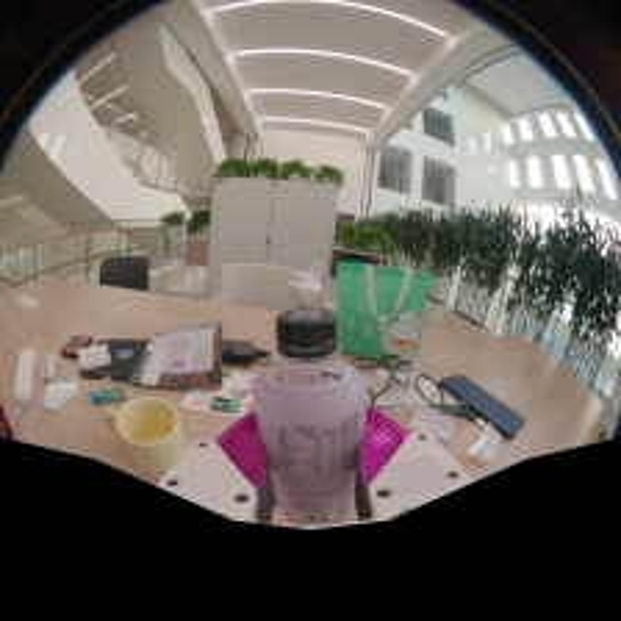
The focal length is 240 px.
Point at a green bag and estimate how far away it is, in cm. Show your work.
Position in the image: (381, 311)
Endpoints: (373, 355), (384, 267)
Size in pixels = √((384 - 373)² + (355 - 267)²) = 89 px
Physical size ≈ 24.4 cm
Depth = focal length × physical size / size in pixels = 240 × 24.4 / 89 = 65.8 cm
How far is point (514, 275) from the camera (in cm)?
202.8
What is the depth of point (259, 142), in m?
6.54
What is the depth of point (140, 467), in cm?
20.9
